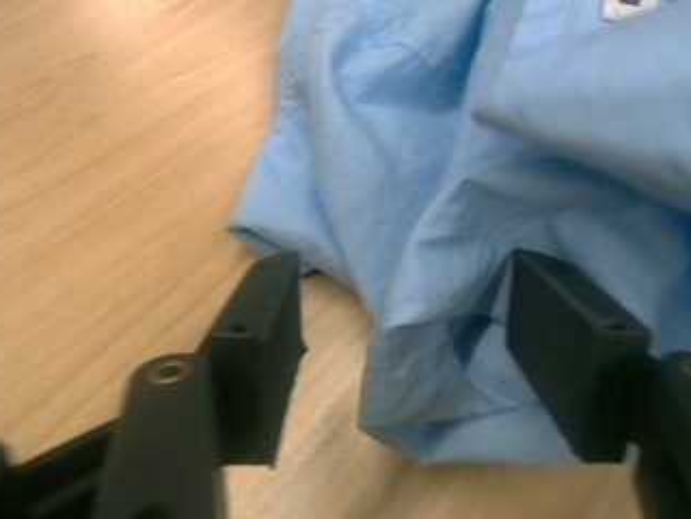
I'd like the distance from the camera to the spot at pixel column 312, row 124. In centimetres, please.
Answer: ~16.5 centimetres.
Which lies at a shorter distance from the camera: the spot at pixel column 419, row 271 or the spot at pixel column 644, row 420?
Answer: The spot at pixel column 644, row 420.
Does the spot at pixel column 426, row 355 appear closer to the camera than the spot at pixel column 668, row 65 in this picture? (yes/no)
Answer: No.
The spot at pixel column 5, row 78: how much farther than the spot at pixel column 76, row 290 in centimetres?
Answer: ~7.3 centimetres.
